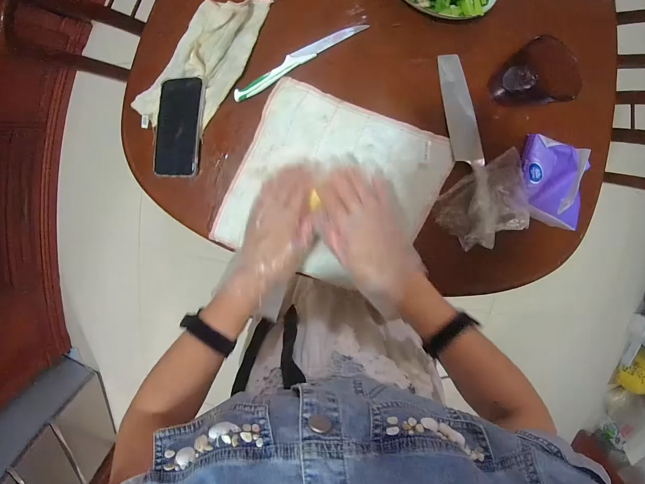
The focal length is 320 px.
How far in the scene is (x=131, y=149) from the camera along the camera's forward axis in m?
0.451

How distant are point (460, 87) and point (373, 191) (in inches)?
8.27

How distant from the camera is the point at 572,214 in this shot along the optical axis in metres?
0.362

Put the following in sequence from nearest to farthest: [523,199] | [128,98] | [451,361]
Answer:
[451,361]
[523,199]
[128,98]

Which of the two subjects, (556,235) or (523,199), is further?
(556,235)

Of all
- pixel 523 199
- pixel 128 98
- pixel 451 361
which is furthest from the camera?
pixel 128 98

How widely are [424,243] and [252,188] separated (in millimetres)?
255

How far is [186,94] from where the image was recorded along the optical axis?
410 millimetres

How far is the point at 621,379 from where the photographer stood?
3.857 ft

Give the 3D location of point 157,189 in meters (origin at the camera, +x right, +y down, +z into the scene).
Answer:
(-0.262, -0.085, 0.460)

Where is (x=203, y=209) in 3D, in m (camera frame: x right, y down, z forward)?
(-0.176, -0.048, 0.455)

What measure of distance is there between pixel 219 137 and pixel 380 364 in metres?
0.385

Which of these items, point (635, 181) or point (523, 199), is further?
point (635, 181)

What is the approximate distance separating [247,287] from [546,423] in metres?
0.370

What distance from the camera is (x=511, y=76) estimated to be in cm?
37.8

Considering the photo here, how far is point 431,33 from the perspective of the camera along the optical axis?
38.2cm

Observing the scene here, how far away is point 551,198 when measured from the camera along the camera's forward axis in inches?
14.27

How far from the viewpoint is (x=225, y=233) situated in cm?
46.5

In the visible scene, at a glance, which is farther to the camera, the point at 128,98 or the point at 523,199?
the point at 128,98

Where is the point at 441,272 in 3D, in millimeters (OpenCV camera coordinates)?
(176, 45, 454)

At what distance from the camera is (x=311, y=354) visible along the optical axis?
15.88 inches

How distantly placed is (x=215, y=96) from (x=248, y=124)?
0.068 metres

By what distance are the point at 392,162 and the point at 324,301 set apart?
26.5 cm
